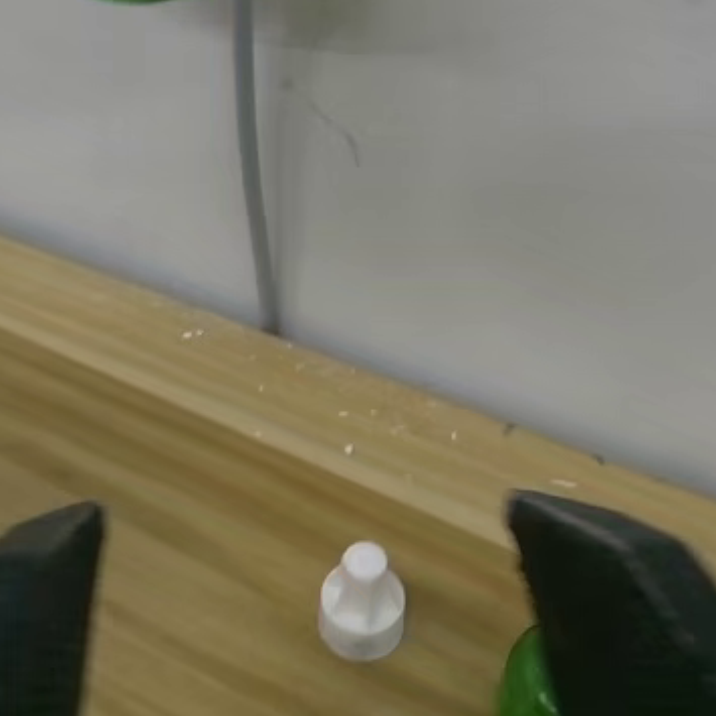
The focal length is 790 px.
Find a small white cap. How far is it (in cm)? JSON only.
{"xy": [360, 614], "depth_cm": 24.0}
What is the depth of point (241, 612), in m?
0.266
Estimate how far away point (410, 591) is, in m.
0.266
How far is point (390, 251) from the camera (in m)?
0.287
